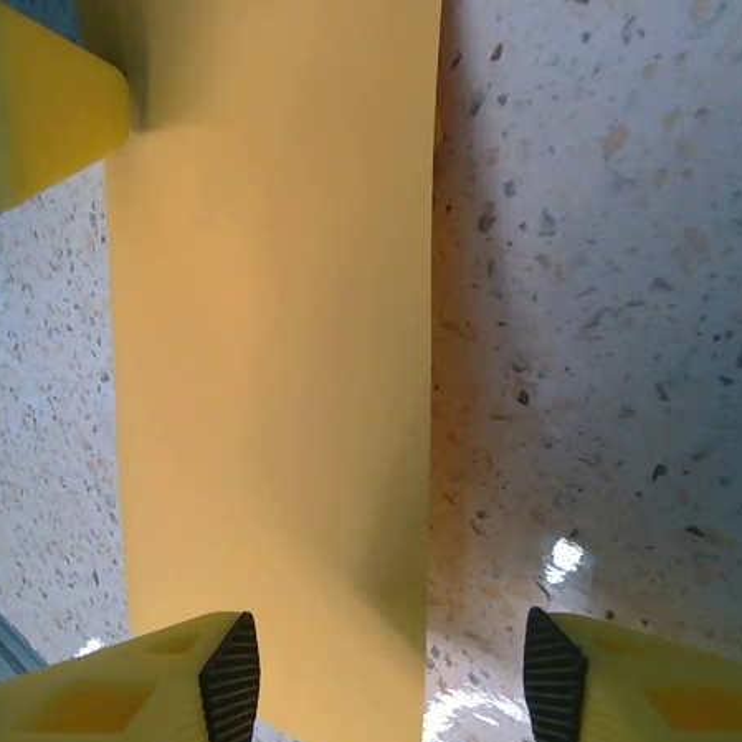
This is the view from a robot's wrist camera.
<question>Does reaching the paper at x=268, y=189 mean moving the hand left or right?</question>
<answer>left</answer>
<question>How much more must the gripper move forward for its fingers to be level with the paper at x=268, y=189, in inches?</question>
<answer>approximately 2.4 inches</answer>
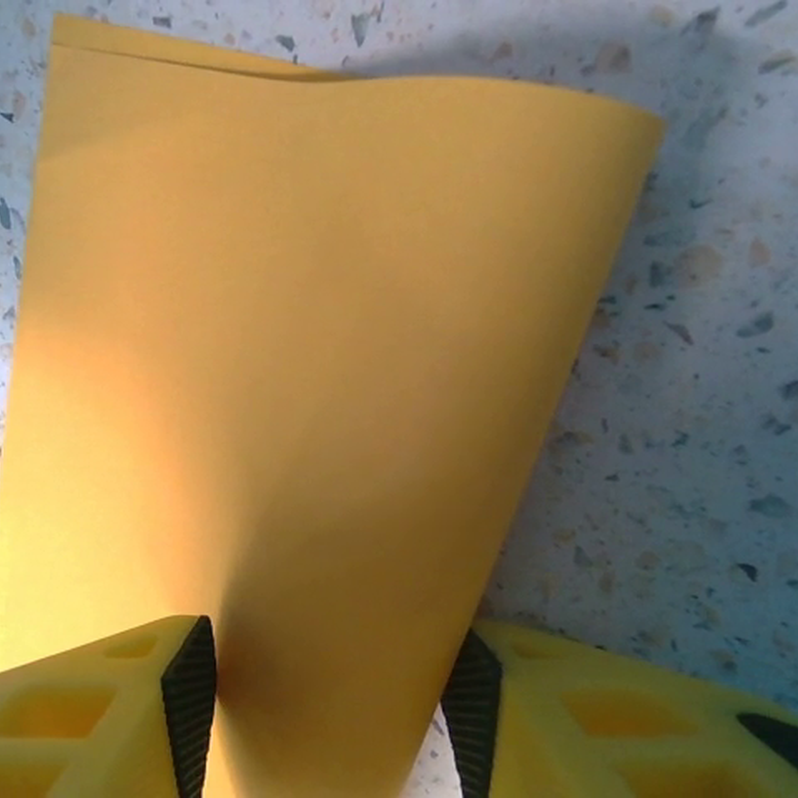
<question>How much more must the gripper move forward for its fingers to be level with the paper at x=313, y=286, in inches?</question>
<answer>approximately 0.8 inches</answer>
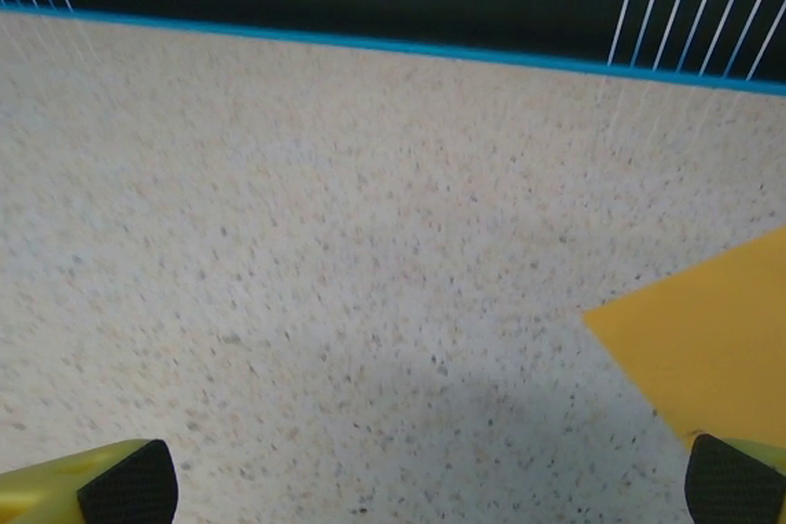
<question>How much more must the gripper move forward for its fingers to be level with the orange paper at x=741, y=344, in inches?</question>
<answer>approximately 5.8 inches</answer>
